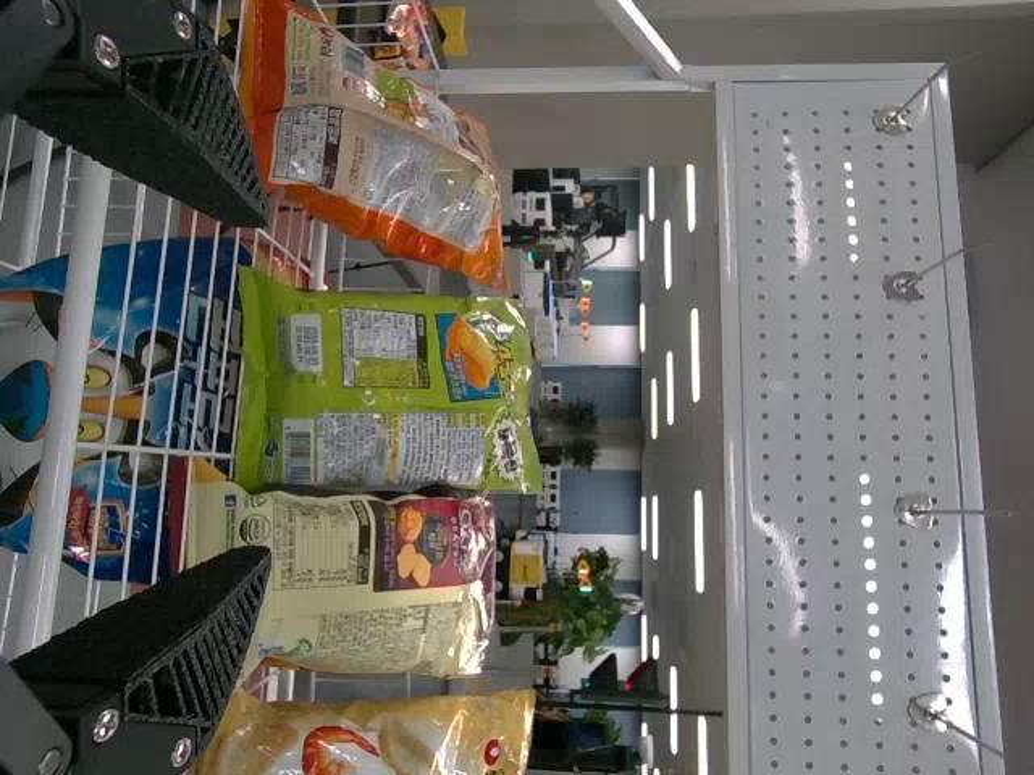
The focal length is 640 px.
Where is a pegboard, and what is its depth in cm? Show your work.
Position in the image: (863, 617)
Edges: (726, 431), (973, 426)
Apparent span = √((973 − 726)² + (431 − 426)²) = 247 px
Actual span ≈ 18.3 cm
Depth = focal length × actual span / apparent span = 640 × 18.3 / 247 = 47.4 cm
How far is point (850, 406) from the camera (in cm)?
48.1
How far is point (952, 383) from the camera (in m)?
0.479
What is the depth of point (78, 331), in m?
0.285
